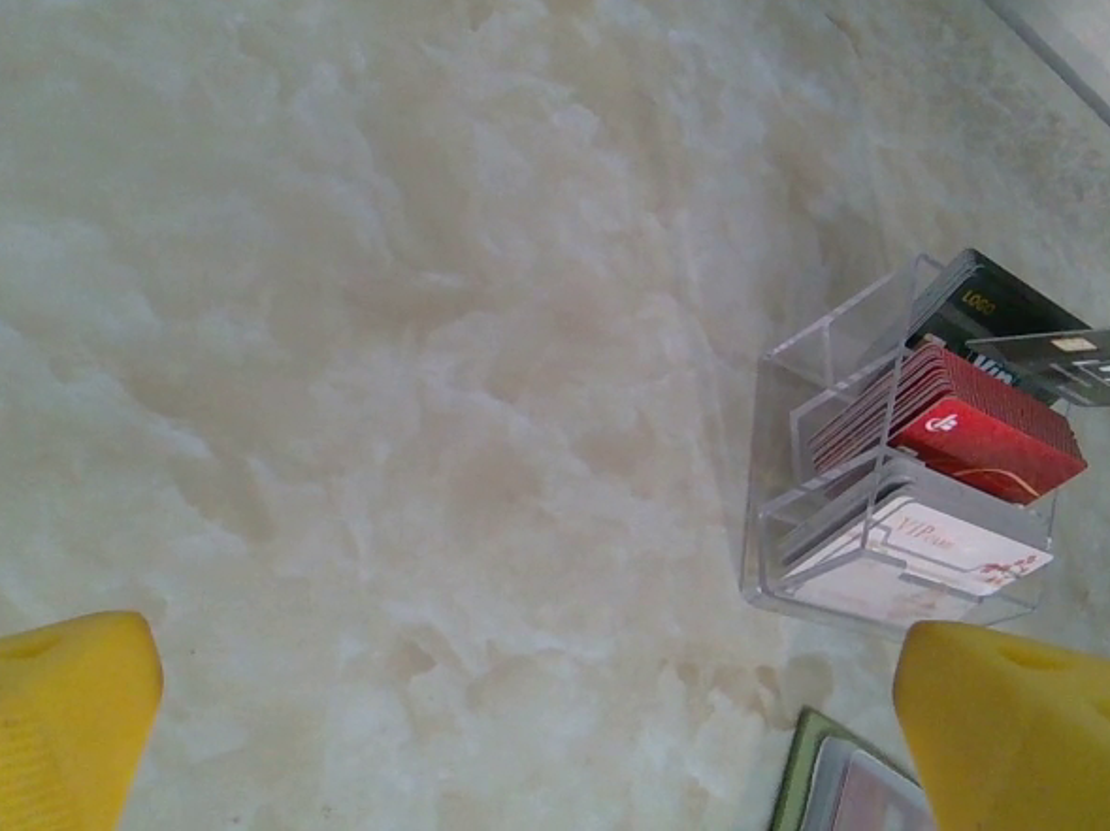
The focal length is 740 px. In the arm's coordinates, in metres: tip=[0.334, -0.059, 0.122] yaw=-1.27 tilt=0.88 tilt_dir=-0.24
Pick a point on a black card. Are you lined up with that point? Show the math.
Black card: pixel (1088, 368)
Going straight down, the gripper lands at: (292, 621)
Error right in the picture ~ 0.234 m
Error up in the picture ~ 0.079 m
Picture right, in the arm's axes = (cos(yaw), sin(yaw)) = (cos(-1.27), sin(-1.27)) = (0.296, -0.955)
Picture up, in the arm's axes = (-sin(yaw), cos(yaw)) = (0.955, 0.296)
Move = error right * picture right + error up * picture up = 0.234 * (0.296, -0.955) + 0.079 * (0.955, 0.296) = (0.145, -0.200) m
New position = tip + move = (0.334, -0.059) + (0.145, -0.200) = (0.479, -0.259) m
Distance to move = sqrt(0.145**2 + (-0.200)**2) = 0.247 m
Lined up (within 0.02 m)? 0.247 >= 0.02, so no
